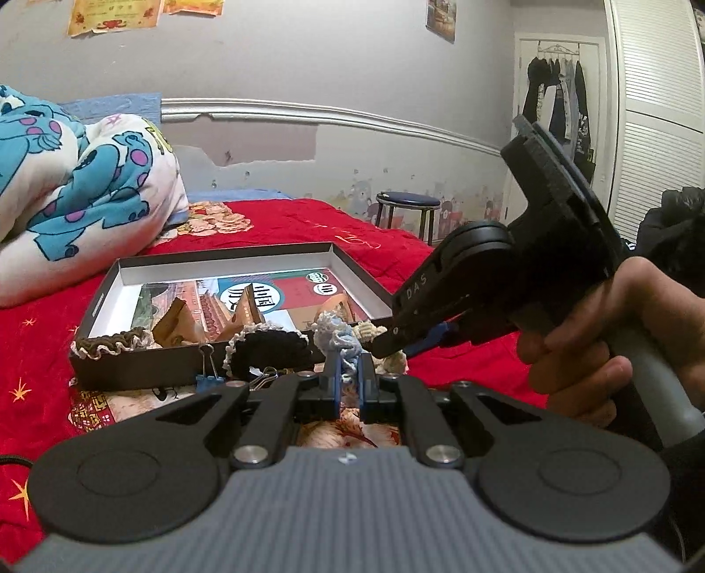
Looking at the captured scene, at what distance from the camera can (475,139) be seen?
7.230ft

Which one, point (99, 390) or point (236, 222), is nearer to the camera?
point (99, 390)

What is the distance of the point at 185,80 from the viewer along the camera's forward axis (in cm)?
98.0

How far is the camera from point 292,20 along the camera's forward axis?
1.117 meters

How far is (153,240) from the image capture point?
0.547 meters

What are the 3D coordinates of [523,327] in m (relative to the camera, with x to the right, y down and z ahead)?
(0.100, 0.027, 0.167)

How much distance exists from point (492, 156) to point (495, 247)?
2.762 meters

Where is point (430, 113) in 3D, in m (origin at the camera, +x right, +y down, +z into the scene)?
(0.516, -1.051, 1.830)

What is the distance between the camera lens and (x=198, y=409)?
0.257 feet

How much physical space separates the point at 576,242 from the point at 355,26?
1.743 m

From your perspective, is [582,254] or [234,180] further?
[234,180]

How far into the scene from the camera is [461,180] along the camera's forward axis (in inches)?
88.71

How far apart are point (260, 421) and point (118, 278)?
404 millimetres

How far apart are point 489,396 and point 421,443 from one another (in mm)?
30

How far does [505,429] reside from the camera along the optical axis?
2.48 inches

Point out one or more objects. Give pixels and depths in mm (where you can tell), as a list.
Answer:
- open dark box [105, 282]: 314 mm
- blue binder clip [206, 380]
- stool [409, 204]: 1386 mm
- cartoon-print quilt [79, 176]: 357 mm
- light blue crocheted scrunchie [343, 341]: 142 mm

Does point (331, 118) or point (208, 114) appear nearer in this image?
point (208, 114)

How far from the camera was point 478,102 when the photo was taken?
209.0 cm
